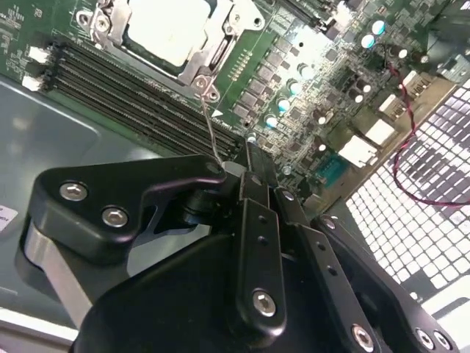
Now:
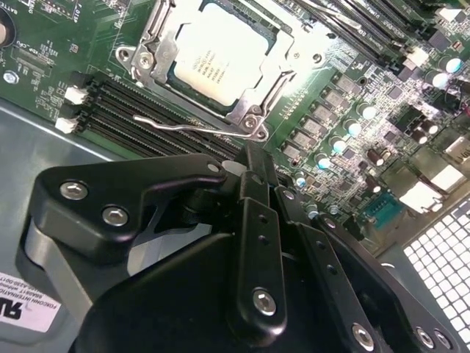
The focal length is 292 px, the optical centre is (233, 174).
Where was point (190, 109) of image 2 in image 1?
[146, 71]
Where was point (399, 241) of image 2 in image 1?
[343, 195]
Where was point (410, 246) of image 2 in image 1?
[351, 199]
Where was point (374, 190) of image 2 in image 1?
[320, 149]
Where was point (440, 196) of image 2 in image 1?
[375, 151]
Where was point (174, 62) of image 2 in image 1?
[127, 25]
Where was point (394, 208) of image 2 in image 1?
[341, 167]
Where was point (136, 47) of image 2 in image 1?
[93, 11]
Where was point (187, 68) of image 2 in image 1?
[139, 30]
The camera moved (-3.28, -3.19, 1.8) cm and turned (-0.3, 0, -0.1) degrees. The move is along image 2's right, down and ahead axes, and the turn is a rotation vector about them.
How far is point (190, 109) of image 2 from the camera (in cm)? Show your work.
Match in image 1: (146, 71)
Lens distortion: small
With the camera's turn undone = (146, 71) rotated by (0.3, 0, 0.1) degrees = (146, 69)
Disparity in x = 146 - 190 = -44 px
Pixels from centre = 146 - 233 = -87 px
Depth = (focal length · move right - pixels from centre · move ahead) / disparity = (292 · (-3.28) - (-87) · 1.8) / (-44) = (-957.76 - (-156.6)) / (-44) = -801.16 / (-44) = 18.2 cm
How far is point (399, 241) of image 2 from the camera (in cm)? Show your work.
Match in image 1: (343, 195)
Lens distortion: small
With the camera's turn undone = (343, 195) rotated by (0.3, 0, 0.1) degrees = (343, 194)
Disparity in x = 343 - 399 = -56 px
Pixels from centre = 343 - 233 = 110 px
Depth = (focal length · move right - pixels from centre · move ahead) / disparity = (292 · (-3.28) - 110 · 1.8) / (-56) = (-957.76 - 198) / (-56) = -1155.76 / (-56) = 20.6 cm
